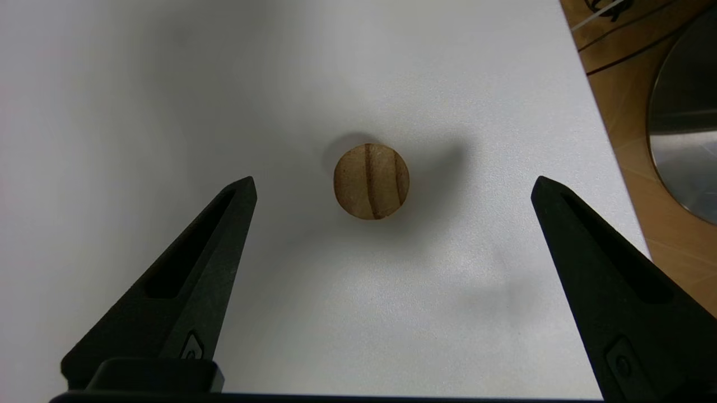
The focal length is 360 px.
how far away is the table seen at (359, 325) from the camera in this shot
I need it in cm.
about 18.3 cm
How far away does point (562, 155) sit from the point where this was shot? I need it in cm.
about 17.2 cm
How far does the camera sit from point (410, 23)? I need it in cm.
about 16.6 cm
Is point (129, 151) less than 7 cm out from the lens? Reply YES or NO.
NO
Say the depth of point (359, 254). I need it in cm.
about 17.9 cm
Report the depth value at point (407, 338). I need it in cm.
about 18.4 cm
